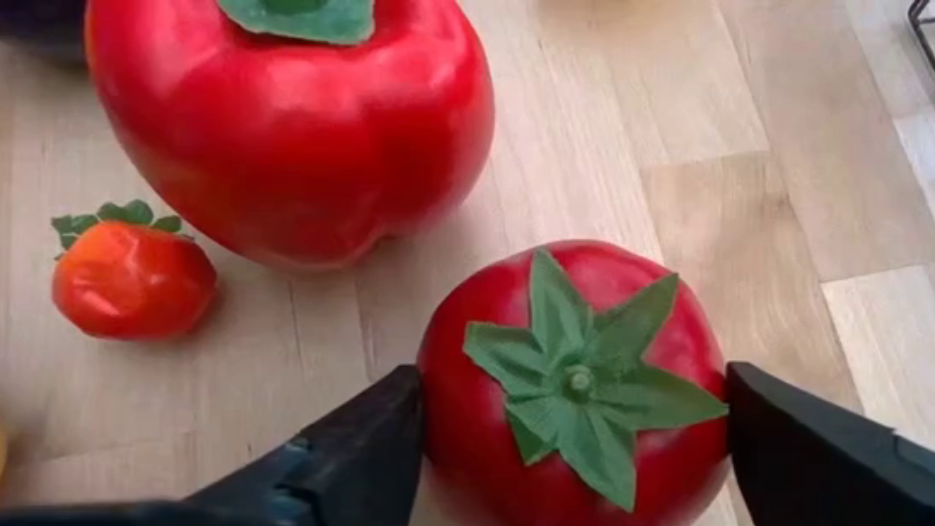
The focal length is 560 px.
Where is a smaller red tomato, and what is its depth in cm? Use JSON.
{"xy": [130, 275], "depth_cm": 13.0}
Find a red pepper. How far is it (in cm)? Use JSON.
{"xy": [287, 120], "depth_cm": 9.8}
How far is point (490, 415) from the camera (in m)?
0.098
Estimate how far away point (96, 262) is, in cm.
12.8
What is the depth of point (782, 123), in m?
0.188
